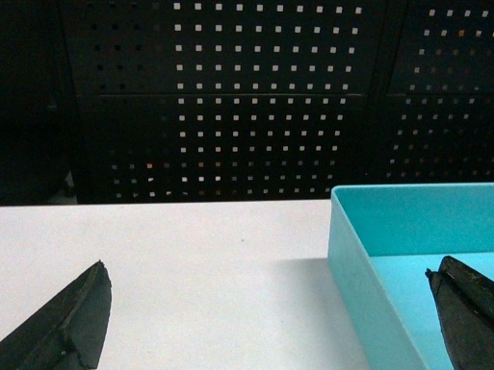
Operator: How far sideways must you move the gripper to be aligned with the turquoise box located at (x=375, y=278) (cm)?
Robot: 10.6 cm right
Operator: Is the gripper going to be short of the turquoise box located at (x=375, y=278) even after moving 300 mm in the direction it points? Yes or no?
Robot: No
